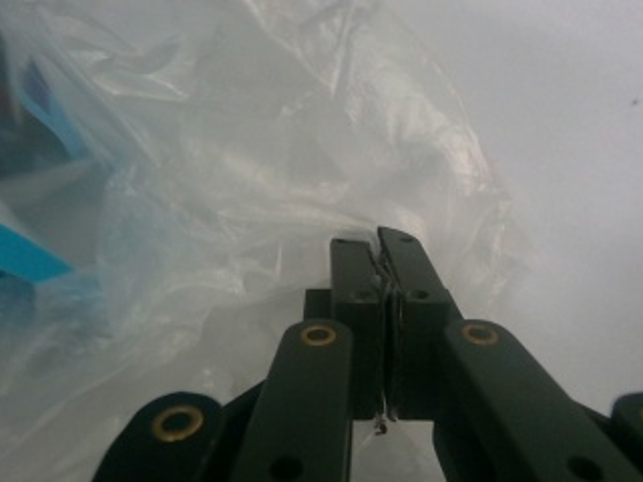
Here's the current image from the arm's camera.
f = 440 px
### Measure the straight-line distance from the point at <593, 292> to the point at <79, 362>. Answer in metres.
0.127

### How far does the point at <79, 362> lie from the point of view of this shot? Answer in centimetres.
9.3

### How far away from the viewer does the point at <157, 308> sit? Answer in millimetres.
98

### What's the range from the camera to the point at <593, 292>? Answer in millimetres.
115

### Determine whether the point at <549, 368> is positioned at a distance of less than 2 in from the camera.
No

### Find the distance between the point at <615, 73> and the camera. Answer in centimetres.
16.1

